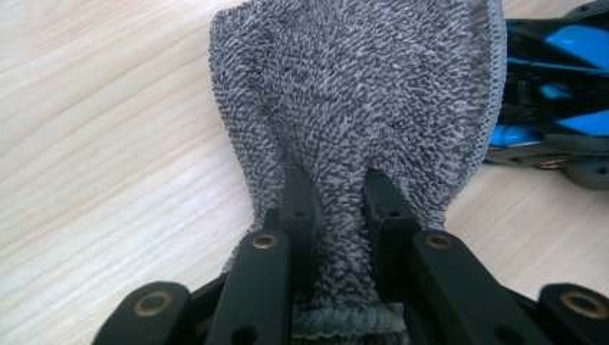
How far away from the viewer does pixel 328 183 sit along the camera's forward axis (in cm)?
9.5

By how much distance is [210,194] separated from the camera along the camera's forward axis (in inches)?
5.39

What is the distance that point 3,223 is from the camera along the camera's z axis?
0.420 ft

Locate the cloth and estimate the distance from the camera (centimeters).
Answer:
[359, 92], 10.7 centimeters

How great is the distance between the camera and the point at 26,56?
14.6cm

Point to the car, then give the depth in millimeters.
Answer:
(553, 108), 127 millimeters

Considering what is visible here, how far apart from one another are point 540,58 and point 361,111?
0.092 metres

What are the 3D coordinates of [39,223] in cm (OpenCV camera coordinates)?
(-11.1, 2.1, 12.9)

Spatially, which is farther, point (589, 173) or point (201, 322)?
point (589, 173)

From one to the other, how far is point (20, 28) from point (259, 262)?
176 mm

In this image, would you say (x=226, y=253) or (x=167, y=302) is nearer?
(x=167, y=302)

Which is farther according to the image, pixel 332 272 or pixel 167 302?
pixel 332 272

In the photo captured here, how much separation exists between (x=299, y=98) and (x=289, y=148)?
0.058 ft

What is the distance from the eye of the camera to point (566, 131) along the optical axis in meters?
0.125

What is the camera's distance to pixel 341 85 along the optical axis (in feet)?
0.352

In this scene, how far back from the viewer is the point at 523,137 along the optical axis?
12.6 centimetres

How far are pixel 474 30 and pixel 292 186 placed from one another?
87 millimetres

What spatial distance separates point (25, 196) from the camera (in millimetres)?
131

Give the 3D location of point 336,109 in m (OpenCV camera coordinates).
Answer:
(0.011, -0.021, 0.103)
